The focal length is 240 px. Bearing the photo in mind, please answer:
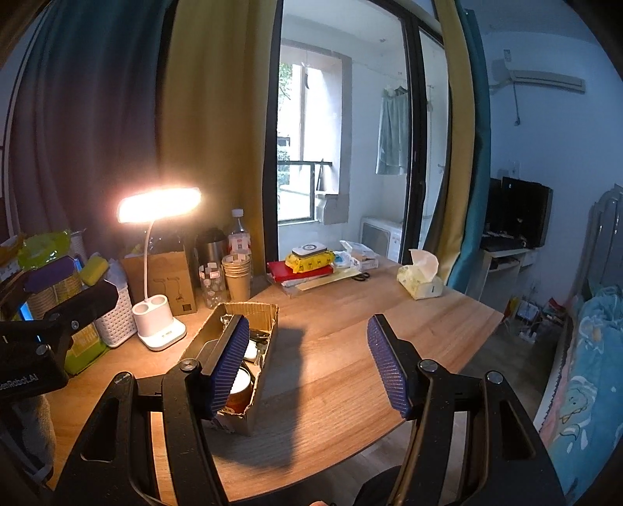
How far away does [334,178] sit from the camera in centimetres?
250.2

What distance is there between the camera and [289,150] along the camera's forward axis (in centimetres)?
255.1

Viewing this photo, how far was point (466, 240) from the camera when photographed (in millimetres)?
1009

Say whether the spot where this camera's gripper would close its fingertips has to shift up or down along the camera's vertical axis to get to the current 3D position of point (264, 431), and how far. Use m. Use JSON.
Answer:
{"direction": "down", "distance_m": 0.212}

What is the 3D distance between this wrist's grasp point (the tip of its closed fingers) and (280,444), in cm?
25.2

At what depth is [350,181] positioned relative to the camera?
8.233ft

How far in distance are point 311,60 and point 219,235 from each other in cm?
244.1

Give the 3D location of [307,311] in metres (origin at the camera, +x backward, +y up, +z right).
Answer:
(-0.570, -0.137, -0.001)

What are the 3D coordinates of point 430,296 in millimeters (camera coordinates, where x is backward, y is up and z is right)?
(-588, -116, 334)

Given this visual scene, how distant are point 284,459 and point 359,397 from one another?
15.4 centimetres

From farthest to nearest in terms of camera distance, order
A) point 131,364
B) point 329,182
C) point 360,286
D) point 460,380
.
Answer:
point 329,182
point 360,286
point 131,364
point 460,380

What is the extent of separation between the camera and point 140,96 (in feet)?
1.147

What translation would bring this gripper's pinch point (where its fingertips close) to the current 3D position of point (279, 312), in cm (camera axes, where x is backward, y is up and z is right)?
(-43.3, -10.3, -6.8)

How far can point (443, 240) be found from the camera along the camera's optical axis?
1.142 meters

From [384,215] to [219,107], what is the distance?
2.469m

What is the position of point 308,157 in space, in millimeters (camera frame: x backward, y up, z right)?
(-2649, 1130, 10)

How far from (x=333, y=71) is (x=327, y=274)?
96.68 inches

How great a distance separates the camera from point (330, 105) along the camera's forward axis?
7.402ft

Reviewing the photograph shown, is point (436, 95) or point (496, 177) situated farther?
point (436, 95)

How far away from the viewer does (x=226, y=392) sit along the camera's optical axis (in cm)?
7.6

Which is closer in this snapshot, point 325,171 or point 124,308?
point 124,308

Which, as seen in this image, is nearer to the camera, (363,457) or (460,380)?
(460,380)

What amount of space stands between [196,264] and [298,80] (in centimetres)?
258.6

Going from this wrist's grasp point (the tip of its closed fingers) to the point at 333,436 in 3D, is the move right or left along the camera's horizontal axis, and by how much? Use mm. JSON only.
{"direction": "right", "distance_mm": 35}

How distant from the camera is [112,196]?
1.423 feet

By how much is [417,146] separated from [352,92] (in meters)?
1.576

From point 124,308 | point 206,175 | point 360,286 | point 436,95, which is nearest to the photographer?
point 124,308
